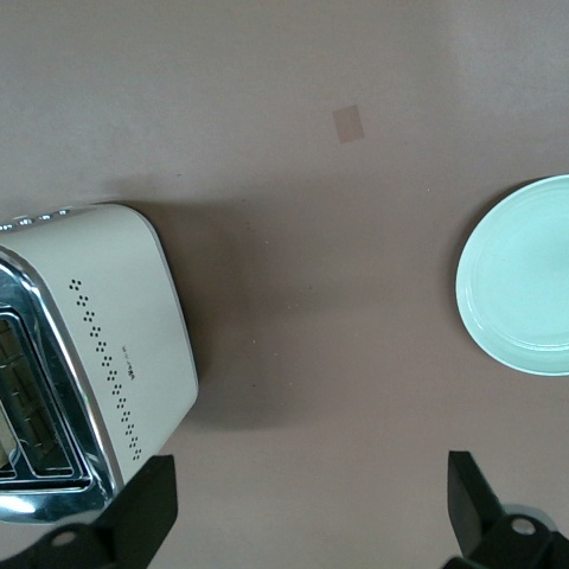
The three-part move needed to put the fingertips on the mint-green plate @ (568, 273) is 22.5 cm right, 5.4 cm up and 28.1 cm forward.
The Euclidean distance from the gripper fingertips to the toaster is 25.6 cm.
